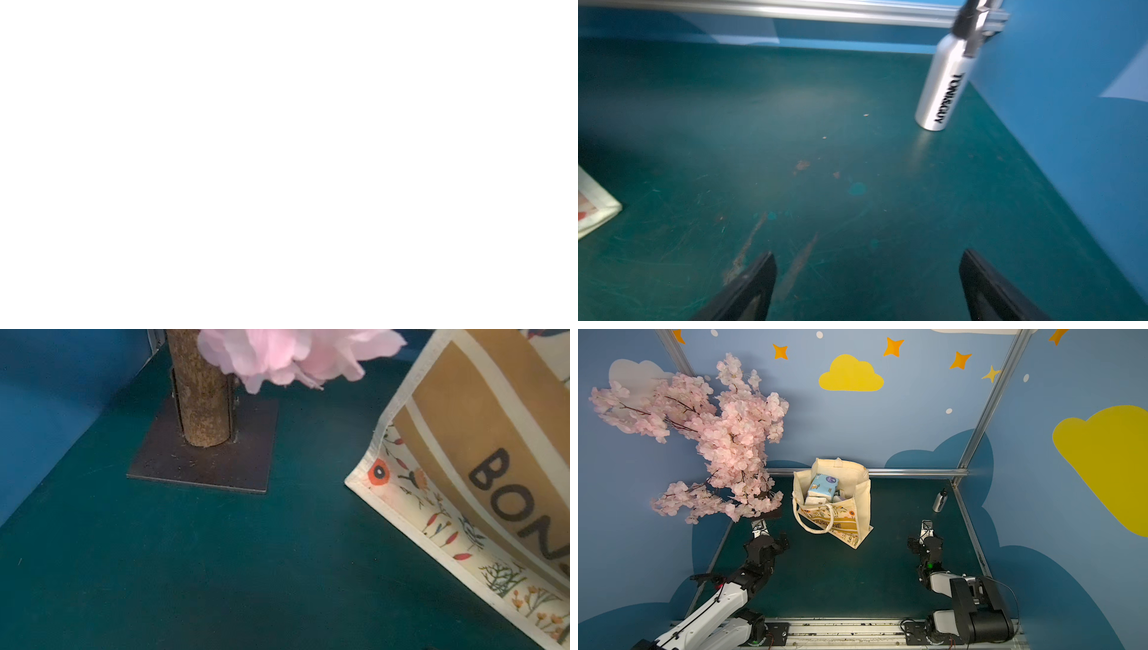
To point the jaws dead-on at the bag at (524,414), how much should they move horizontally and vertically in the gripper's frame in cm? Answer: Roughly 14.1 cm to the right and 2.9 cm up.
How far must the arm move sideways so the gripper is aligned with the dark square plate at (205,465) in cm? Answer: Roughly 4.3 cm to the left.
